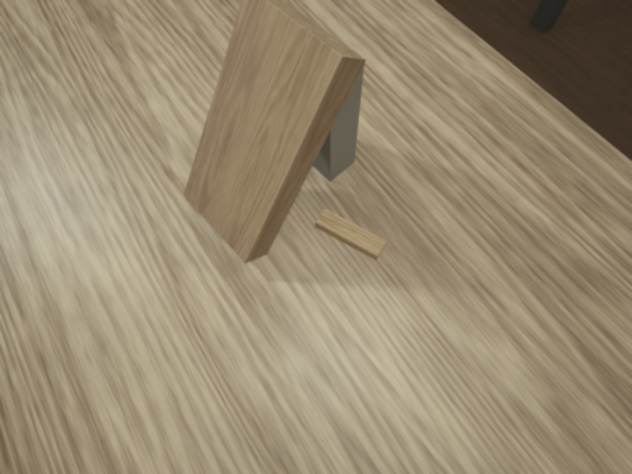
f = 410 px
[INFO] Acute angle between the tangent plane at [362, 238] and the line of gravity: 90°
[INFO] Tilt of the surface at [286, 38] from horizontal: 53°
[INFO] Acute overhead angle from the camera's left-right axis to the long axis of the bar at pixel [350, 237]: 32°
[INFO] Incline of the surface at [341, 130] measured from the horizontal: 90°
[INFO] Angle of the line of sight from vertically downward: 24°
